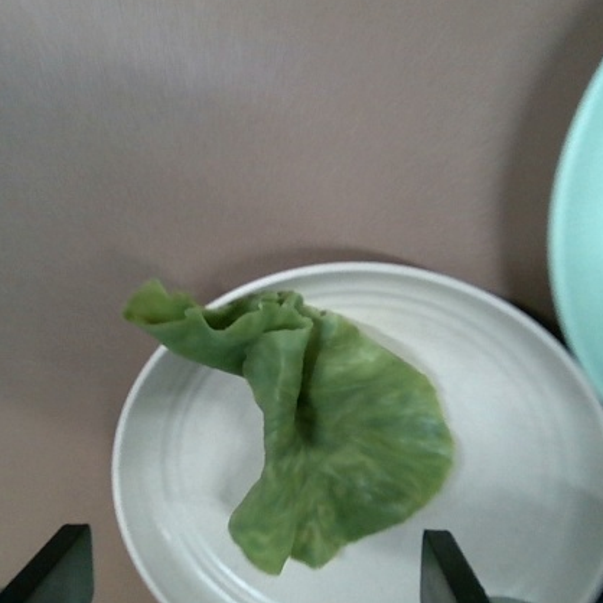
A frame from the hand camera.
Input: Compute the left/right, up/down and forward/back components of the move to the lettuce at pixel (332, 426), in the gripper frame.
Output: 2.6 cm to the right, 2.6 cm up, 5.8 cm forward
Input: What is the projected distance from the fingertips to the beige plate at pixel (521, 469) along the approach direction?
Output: 5.7 cm
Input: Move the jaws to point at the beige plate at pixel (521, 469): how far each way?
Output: 10.0 cm to the right, 0.8 cm up
